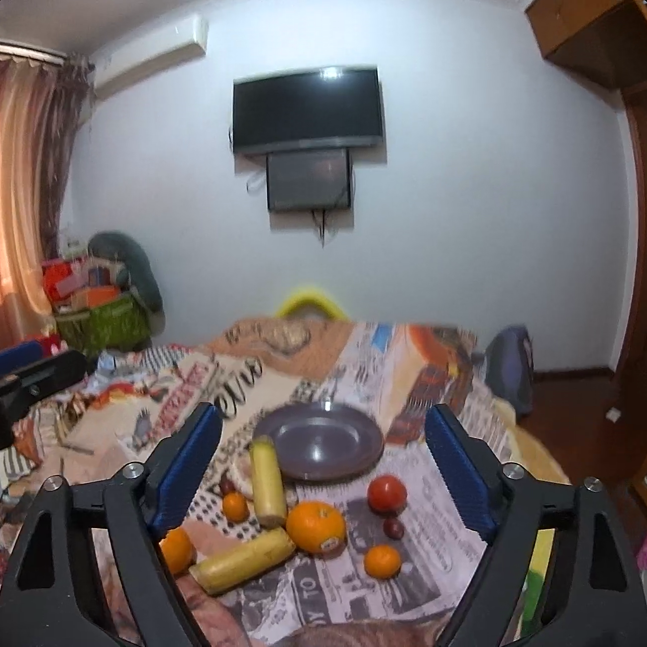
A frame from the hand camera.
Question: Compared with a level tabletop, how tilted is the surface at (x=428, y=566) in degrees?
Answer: 0 deg

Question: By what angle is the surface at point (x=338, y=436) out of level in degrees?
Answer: 3 deg

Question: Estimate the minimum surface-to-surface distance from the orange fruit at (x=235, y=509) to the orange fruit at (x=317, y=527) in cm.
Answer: 5.5 centimetres

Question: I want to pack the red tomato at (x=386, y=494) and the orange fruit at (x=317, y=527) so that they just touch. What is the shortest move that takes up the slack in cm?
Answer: 5.6 centimetres

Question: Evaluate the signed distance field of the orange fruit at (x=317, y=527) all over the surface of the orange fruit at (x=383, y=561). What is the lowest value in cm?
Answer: 2.7 centimetres

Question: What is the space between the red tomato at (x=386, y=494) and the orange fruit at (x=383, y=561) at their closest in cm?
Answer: 6.1 centimetres

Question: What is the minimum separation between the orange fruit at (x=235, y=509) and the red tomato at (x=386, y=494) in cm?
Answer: 14.0 centimetres

